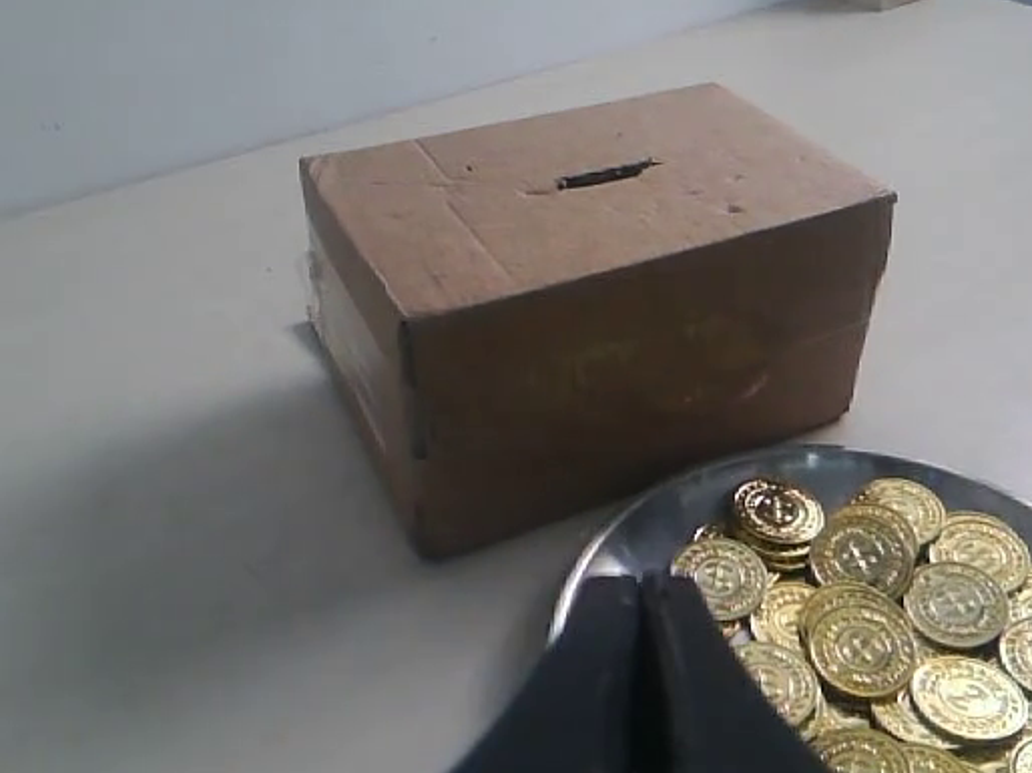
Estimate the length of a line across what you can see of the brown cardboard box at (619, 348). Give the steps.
True size ≈ 16.4 cm
Edge pixels: (575, 111), (645, 484)
Size in pixels = √((645 - 575)² + (484 - 111)²) = 380 px
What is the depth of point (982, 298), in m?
0.515
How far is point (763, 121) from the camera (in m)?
0.428
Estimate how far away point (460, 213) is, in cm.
35.6
